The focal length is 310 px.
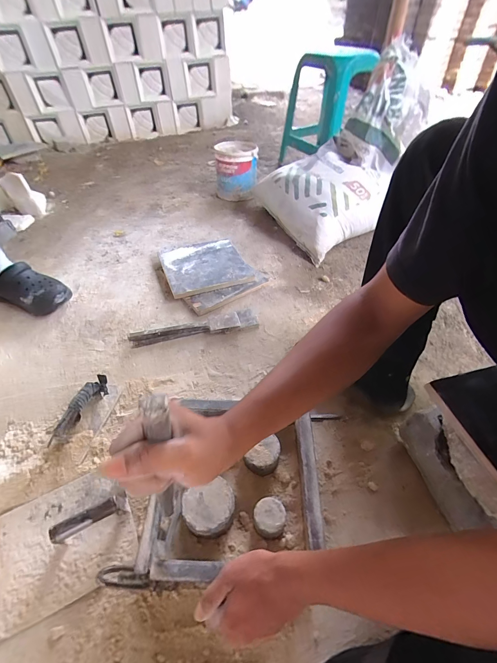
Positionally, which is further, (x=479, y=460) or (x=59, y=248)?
(x=59, y=248)

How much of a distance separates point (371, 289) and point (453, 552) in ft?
0.822

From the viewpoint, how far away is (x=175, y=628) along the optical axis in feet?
1.427

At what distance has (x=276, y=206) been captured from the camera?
1.109 metres

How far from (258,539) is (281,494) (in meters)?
0.070

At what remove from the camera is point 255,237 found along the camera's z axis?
1117mm

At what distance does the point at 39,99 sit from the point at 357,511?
2055 mm

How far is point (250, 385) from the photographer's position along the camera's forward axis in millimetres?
706

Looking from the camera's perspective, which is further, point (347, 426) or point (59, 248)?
point (59, 248)

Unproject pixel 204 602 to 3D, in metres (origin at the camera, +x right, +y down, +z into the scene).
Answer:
(-0.051, 0.307, 0.353)

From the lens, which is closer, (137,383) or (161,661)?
(161,661)

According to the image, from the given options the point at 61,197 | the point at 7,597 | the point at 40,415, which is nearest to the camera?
the point at 7,597

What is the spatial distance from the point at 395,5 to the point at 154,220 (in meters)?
2.041

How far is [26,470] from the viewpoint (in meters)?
0.528

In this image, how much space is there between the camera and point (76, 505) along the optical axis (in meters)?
0.523

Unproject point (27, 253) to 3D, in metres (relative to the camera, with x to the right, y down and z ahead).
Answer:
(-0.719, -0.255, 0.999)

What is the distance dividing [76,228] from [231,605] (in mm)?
1181

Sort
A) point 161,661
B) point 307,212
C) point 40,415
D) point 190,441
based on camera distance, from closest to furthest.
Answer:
point 190,441 < point 161,661 < point 40,415 < point 307,212

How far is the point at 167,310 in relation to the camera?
0.844 meters

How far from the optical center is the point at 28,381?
68.8 centimetres

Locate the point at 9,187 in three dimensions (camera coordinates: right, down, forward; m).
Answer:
(-0.834, -0.504, 1.068)

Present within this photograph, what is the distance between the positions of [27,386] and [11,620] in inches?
16.06

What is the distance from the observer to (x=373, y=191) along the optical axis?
1001mm
